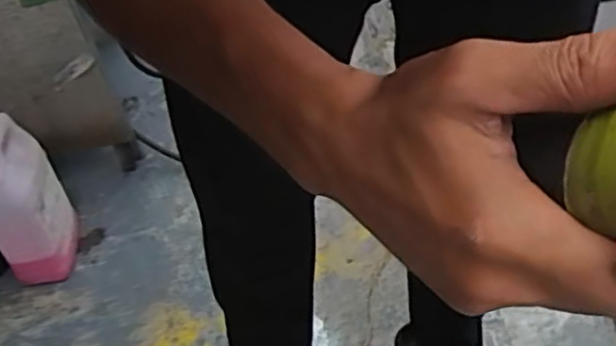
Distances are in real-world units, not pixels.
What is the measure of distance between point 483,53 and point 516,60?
0.012m

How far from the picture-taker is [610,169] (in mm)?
196

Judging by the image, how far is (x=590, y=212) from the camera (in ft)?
0.677

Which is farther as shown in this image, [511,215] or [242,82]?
[242,82]

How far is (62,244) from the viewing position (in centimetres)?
124.0

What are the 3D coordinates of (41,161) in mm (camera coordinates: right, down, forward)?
(-471, -19, 1230)

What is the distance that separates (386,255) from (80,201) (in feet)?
1.996

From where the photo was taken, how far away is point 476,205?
219mm

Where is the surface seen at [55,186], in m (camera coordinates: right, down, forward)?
(-0.471, 0.025, 1.289)

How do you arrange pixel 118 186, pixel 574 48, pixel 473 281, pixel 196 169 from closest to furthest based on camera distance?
1. pixel 574 48
2. pixel 473 281
3. pixel 196 169
4. pixel 118 186

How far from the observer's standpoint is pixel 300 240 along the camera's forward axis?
31.16 inches

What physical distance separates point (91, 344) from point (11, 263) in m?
0.197

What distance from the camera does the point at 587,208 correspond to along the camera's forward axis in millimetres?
207

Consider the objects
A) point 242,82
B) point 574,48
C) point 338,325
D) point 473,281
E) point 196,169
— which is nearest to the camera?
point 574,48

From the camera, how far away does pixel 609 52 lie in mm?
199

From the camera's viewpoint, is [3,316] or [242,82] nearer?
[242,82]

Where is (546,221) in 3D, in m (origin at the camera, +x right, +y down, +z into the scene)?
(0.074, 0.015, 0.212)

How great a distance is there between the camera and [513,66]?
0.219 m

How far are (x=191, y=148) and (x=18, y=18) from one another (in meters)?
0.662

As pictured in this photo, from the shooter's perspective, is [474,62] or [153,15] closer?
[474,62]

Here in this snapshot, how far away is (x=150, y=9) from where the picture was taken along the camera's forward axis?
1.174 ft

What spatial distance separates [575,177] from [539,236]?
21 mm

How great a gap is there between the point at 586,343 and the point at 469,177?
39.33 inches
